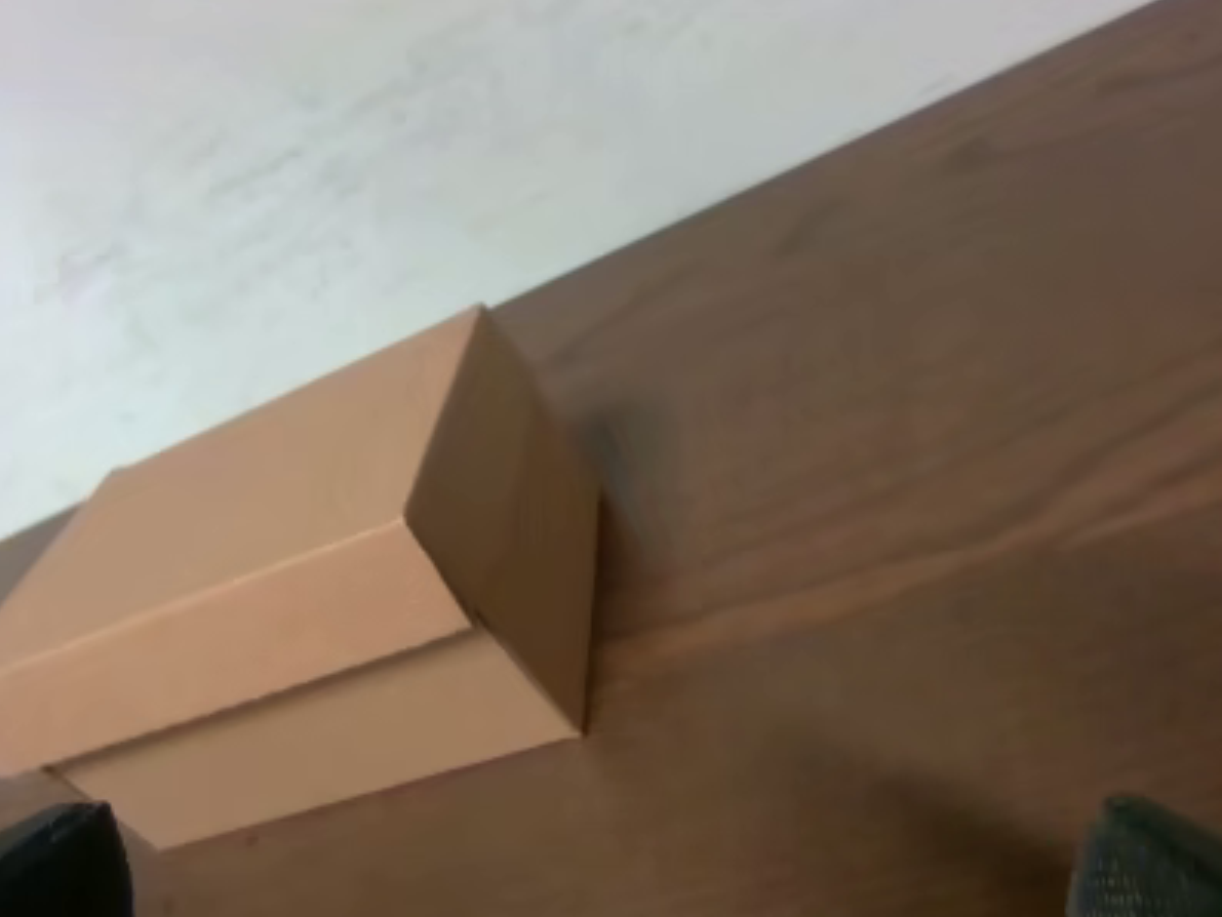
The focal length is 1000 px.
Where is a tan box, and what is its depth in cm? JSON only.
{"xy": [284, 638], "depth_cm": 29.5}
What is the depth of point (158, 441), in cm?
72.3
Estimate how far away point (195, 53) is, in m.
0.551
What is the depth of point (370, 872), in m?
0.329
